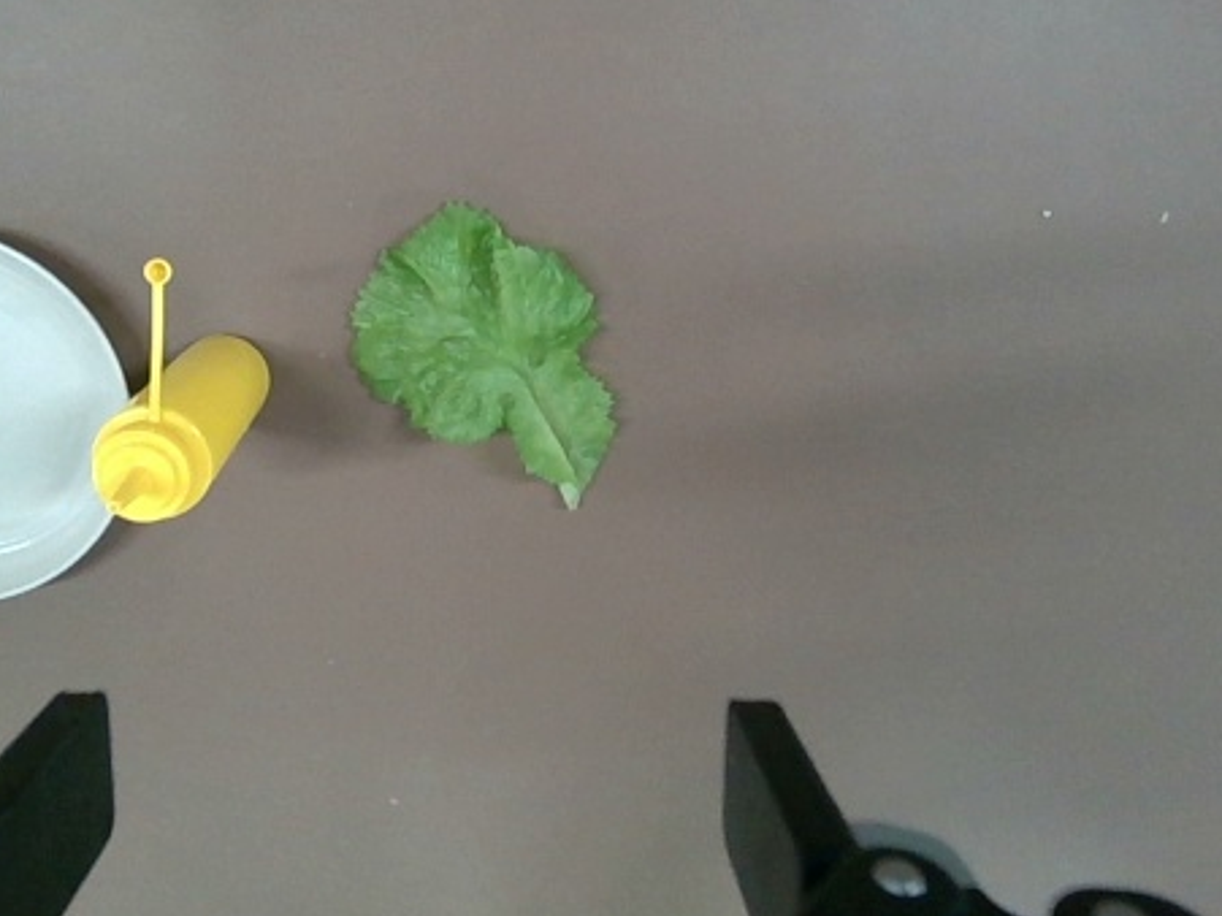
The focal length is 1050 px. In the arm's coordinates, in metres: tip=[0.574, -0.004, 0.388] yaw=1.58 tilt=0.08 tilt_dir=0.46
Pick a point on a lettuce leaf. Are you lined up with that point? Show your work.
Lettuce leaf: at (475, 323)
Where the gripper would land: (441, 321)
Gap right in the image: about 0.017 m
Gap up in the image: about -0.001 m
Image right, in the arm's axes = (cos(yaw), sin(yaw)) = (cos(1.58), sin(1.58)) = (-0.009, 1.000)
Image up, in the arm's axes = (-sin(yaw), cos(yaw)) = (-1.000, -0.009)
Move = gap right * image right + gap up * image up = 0.017 * (-0.009, 1.000) + (-0.001) * (-1.000, -0.009) = (0.001, 0.017) m
Target = tip + move = (0.574, -0.004) + (0.001, 0.017) = (0.575, 0.013) m
Distance to move = sqrt(0.001^2 + 0.017^2) = 0.017 m
Lined up (within 0.02 m)? 0.017 < 0.02, so yes
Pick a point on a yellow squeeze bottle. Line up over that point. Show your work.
Yellow squeeze bottle: at (161, 448)
Where the gripper would land: (441, 321)
Gap right in the image: about -0.107 m
Gap up in the image: about -0.023 m
Image right, in the arm's axes = (cos(yaw), sin(yaw)) = (cos(1.58), sin(1.58)) = (-0.009, 1.000)
Image up, in the arm's axes = (-sin(yaw), cos(yaw)) = (-1.000, -0.009)
Move = gap right * image right + gap up * image up = -0.107 * (-0.009, 1.000) + (-0.023) * (-1.000, -0.009) = (0.024, -0.107) m
Target = tip + move = (0.574, -0.004) + (0.024, -0.107) = (0.598, -0.111) m
Distance to move = sqrt(0.024^2 + (-0.107)^2) = 0.110 m
Lined up to begin with (within 0.02 m)? 0.110 >= 0.02, so no
